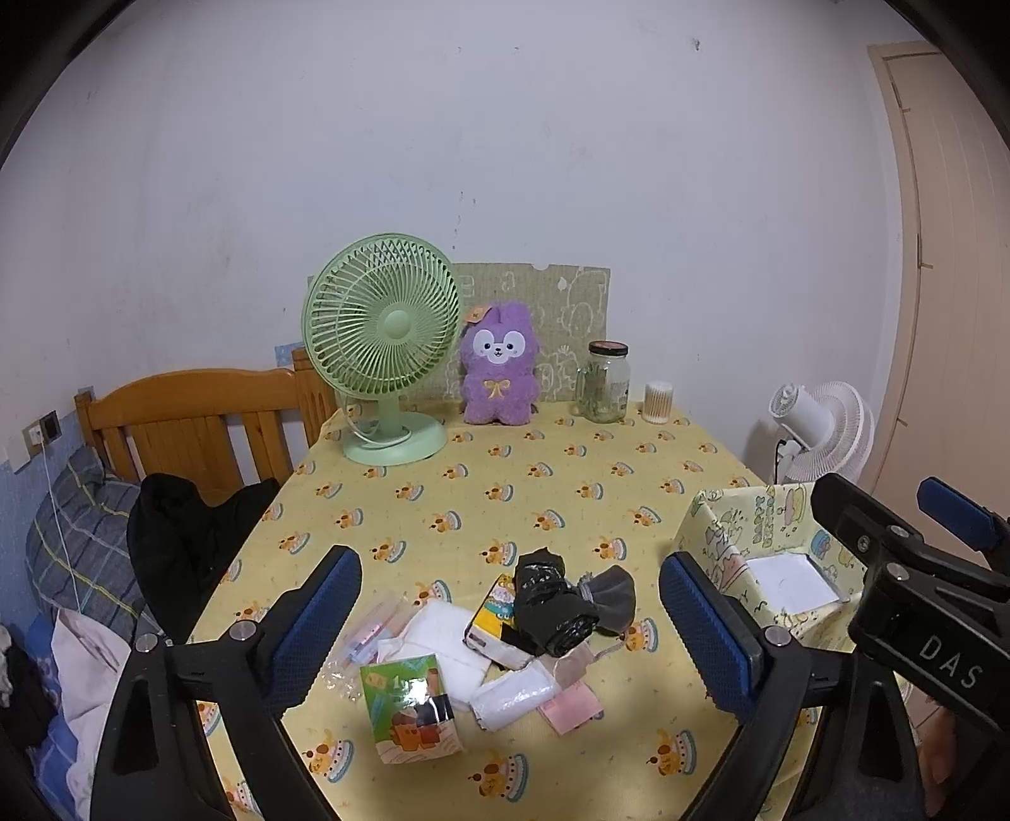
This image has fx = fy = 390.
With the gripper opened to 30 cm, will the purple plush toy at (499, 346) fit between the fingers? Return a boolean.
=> True
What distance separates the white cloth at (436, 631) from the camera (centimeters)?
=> 26.8 cm from the camera.
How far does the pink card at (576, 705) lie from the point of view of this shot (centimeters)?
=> 22.3 cm.
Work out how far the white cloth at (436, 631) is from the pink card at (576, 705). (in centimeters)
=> I'd say 11.9 cm.
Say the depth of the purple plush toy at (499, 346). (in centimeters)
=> Roughly 66.1 cm.
